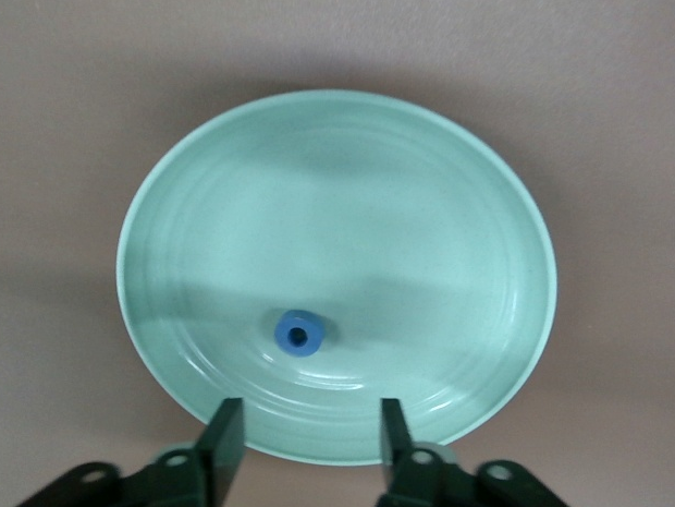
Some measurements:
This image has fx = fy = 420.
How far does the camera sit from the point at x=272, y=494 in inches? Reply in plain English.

The depth is 11.4 in.

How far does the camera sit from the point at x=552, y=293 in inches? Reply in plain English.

The depth is 7.2 in.

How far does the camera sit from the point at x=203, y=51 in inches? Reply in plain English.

The depth is 6.7 in.

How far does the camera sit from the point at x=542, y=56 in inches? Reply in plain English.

The depth is 6.5 in.

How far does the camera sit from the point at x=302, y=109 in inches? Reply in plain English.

The depth is 6.4 in.

